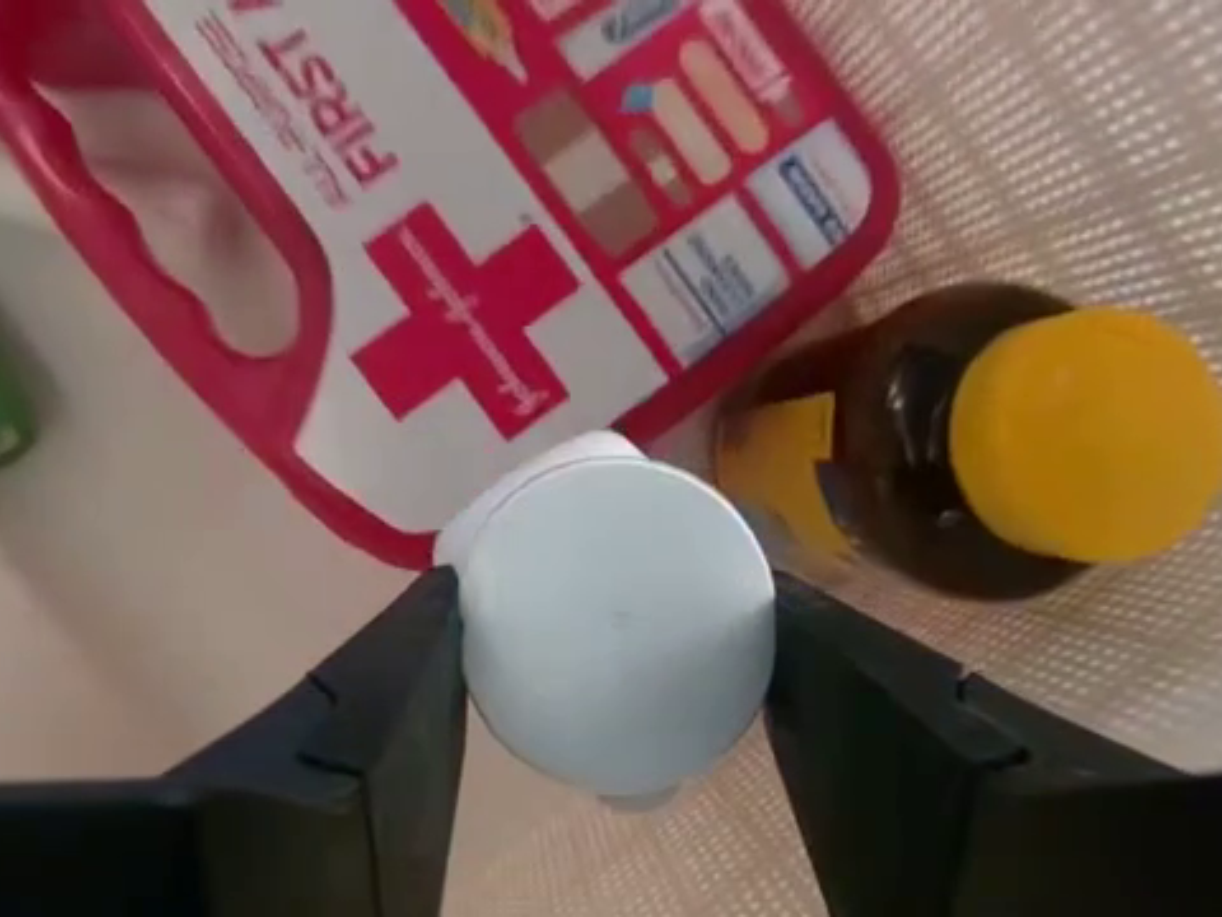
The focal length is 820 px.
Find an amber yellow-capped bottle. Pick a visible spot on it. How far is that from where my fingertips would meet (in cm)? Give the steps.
Where the fingertips would meet: pixel (619, 600), depth ≈ 10.9 cm
Amber yellow-capped bottle: pixel (1039, 447), depth ≈ 14.6 cm
Ahead = object depth - fingertip depth = 14.6 - 10.9 = 3.7 cm
Right of the fingertips ≈ 7.9 cm
Down from the fingertips ≈ -2.1 cm
Total distance = √(ahead² + right² + down²) = √(3.7² + 7.9² + (-2.1)²) = 9.0 cm
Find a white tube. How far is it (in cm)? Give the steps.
Position in the image: (614, 620)
Opposite edges: (479, 711), (746, 528)
Apparent span = √((746 - 479)² + (711 - 528)²) = 324 px
True span ≈ 3.8 cm
Distance from the camera = focal length · true span / apparent span = 820 · 3.8 / 324 = 9.6 cm
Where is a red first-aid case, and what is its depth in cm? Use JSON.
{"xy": [479, 230], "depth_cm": 18.2}
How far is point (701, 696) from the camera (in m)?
0.096
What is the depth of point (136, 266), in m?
0.194
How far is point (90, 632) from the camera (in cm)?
25.9
